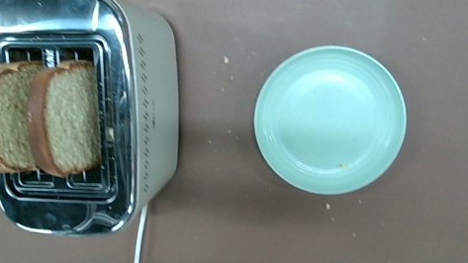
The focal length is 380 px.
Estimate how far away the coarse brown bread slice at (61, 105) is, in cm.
35.2
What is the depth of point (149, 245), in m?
0.59
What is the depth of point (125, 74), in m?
0.36
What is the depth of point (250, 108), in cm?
53.7
